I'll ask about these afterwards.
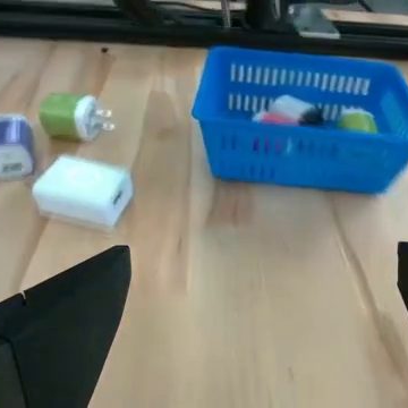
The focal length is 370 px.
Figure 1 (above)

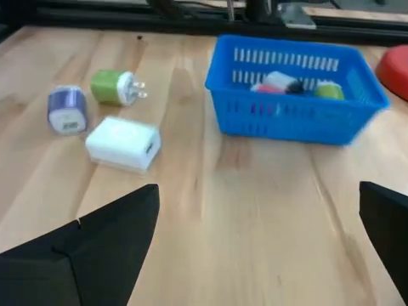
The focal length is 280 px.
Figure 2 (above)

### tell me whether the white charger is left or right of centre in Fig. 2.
left

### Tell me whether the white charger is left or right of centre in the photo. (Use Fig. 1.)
left

